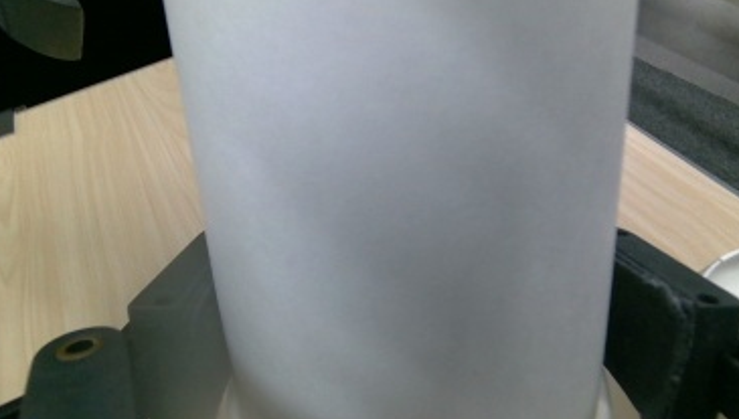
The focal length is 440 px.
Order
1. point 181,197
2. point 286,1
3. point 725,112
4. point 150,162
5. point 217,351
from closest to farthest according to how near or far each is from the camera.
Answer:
point 286,1 → point 217,351 → point 181,197 → point 150,162 → point 725,112

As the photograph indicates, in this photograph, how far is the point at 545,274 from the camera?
0.185 ft

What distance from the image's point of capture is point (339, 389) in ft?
0.20

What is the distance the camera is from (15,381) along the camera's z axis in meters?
0.30

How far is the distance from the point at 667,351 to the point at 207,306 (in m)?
0.07

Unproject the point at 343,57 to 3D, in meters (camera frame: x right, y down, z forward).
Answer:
(-0.003, -0.016, 0.047)

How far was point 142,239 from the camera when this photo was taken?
0.36 meters

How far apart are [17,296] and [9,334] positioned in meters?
0.03

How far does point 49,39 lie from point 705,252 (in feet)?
1.29

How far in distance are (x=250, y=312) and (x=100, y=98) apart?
0.54 m

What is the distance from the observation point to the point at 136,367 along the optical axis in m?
0.06

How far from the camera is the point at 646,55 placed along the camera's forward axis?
153.0cm

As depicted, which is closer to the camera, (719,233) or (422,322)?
(422,322)

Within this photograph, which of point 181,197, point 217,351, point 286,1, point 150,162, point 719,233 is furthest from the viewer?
point 150,162

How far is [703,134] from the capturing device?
4.220 ft

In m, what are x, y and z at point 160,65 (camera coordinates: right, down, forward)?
(-0.249, -0.172, 0.527)

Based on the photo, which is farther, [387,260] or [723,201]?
[723,201]

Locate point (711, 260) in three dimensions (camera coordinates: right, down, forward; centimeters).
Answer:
(24.7, 3.7, 31.5)

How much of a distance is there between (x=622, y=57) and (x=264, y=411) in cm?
7.0

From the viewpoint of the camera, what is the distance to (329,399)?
61 millimetres

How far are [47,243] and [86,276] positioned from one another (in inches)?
2.31

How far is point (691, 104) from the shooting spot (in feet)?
4.49

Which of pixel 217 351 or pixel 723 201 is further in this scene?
pixel 723 201
